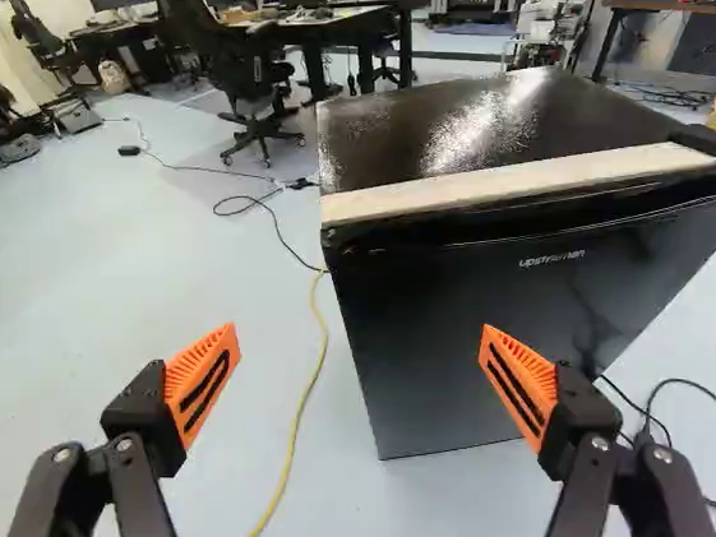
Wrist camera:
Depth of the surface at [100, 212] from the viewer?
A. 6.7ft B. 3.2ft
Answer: A
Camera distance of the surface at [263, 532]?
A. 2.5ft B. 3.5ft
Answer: A
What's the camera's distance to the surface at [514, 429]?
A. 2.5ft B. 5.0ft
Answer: A
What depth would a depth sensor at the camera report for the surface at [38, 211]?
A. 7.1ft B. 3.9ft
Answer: A
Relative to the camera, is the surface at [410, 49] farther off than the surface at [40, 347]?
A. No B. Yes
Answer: B
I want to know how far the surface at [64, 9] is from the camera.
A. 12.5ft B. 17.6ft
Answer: A
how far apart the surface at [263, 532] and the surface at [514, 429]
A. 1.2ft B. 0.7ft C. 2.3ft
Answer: C
